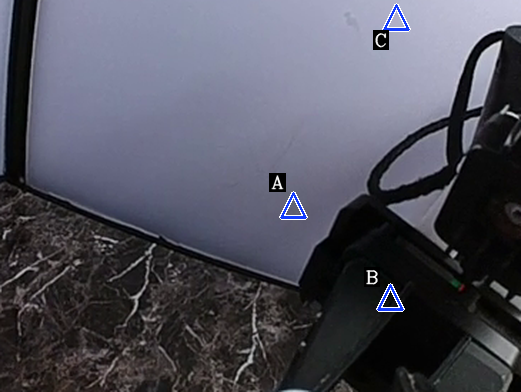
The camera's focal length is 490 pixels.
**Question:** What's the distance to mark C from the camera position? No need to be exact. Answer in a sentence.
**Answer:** I'd say 24 in.

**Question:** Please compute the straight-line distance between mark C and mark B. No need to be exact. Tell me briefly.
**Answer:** Around 21 in, point to point.

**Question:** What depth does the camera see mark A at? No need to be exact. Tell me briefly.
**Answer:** Somewhere near 30 in.

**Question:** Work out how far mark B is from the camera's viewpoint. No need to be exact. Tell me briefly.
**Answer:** Looks like 6 in.

